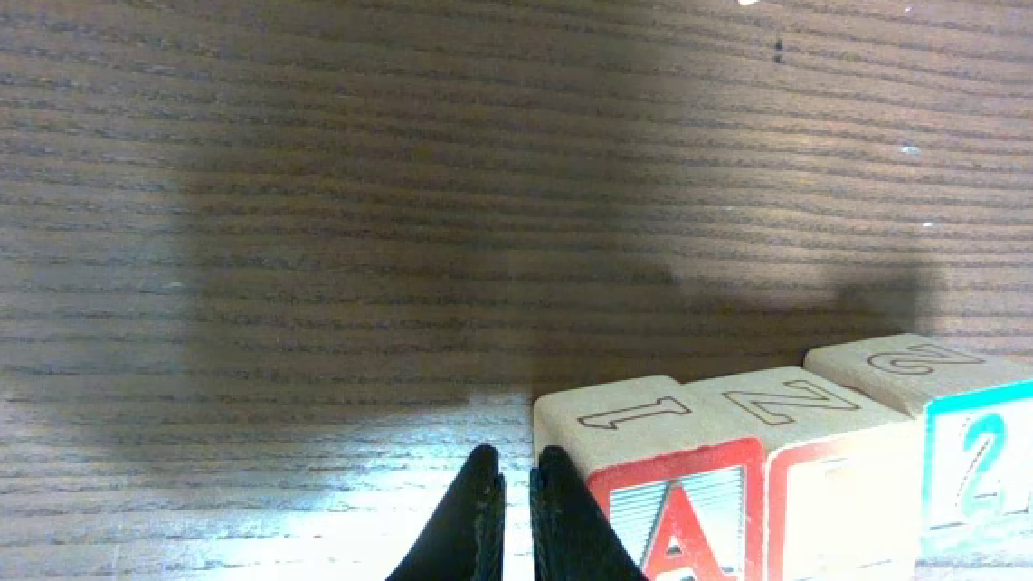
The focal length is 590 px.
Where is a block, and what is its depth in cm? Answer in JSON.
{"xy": [981, 399], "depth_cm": 10.0}
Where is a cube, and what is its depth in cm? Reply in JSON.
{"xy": [672, 473], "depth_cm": 8.8}
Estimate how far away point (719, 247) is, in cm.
11.7
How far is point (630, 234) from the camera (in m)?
0.112
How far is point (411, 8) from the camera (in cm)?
9.7
